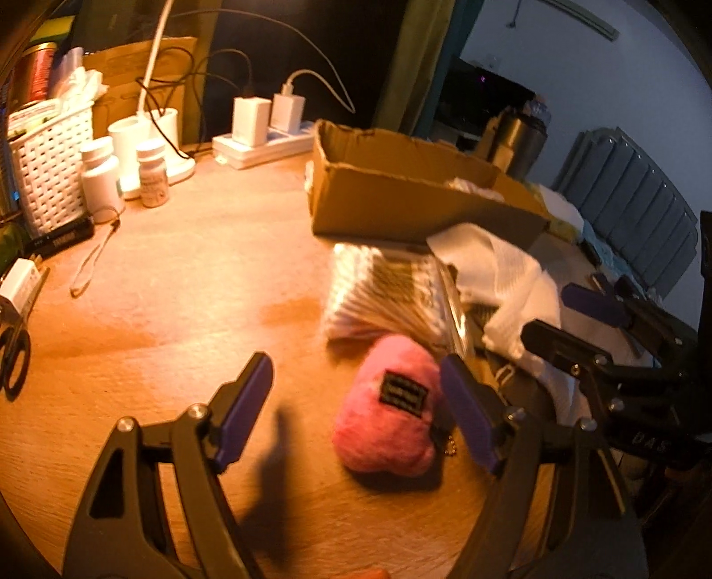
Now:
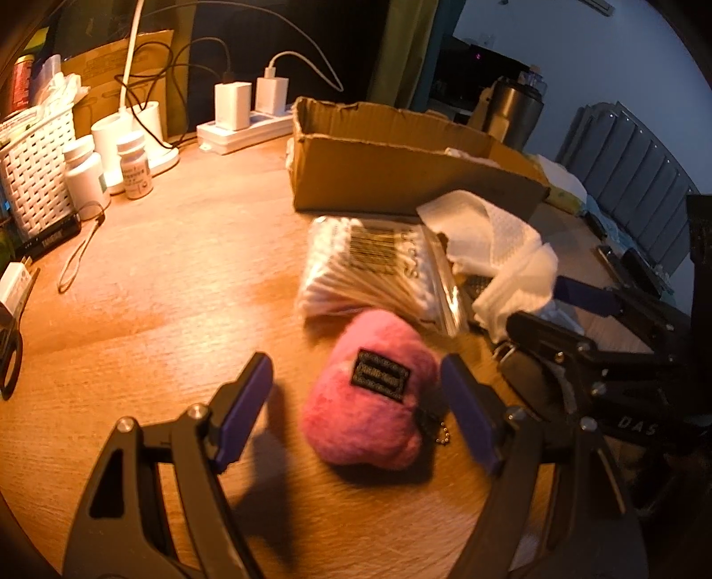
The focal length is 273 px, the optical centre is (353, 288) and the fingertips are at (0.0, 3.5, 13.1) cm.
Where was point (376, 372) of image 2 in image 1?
[400, 390]
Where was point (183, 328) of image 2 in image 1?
[209, 343]
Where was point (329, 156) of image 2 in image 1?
[353, 185]
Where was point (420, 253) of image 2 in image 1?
[434, 284]
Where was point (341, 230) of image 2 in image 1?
[363, 259]
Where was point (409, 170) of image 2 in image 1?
[423, 202]
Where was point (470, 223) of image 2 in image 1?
[477, 255]
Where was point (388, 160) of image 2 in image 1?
[405, 192]
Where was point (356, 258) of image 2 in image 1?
[378, 286]
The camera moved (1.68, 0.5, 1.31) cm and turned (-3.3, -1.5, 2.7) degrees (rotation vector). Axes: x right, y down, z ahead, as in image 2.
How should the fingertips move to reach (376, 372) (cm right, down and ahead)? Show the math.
Match in image 1: (400, 390)
Lens distortion: small
With the camera's turn undone = (400, 390) rotated by (3.3, 1.5, -2.7) degrees = (411, 370)
Shift in x = 411 - 376 = 35 px
Pixels from centre = 411 - 353 = 58 px
Depth = (focal length × move right - pixels from centre × move ahead) / shift = (273 × 1.68 - 58 × 1.31) / 35 = (458.64 - 75.98) / 35 = 382.66 / 35 = 10.9 cm
Right of the camera = (x - centre x) × depth / focal length = (376 - 353) × 10.9 / 273 = 0.9 cm
Down from the camera = (y - centre y) × depth / focal length = (372 - 288) × 10.9 / 273 = 3.4 cm
From the fingertips = (right, down, depth) - fingertips = (0.9, 3.4, 10.9) - (0.0, 3.5, 13.1) = (0.9, -0.1, -2.2) cm
Between the fingers? yes
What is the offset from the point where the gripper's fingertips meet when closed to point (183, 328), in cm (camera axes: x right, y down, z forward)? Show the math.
Match in image 1: (209, 343)
Lens distortion: too large to triangulate
Depth by eye ≈ 12.8 cm
Right of the camera ≈ -9.4 cm
Down from the camera ≈ 2.2 cm
From the fingertips = (right, down, depth) - fingertips = (-9.4, 2.2, 12.8) - (0.0, 3.5, 13.1) = (-9.4, -1.3, -0.3) cm
Between the fingers? no
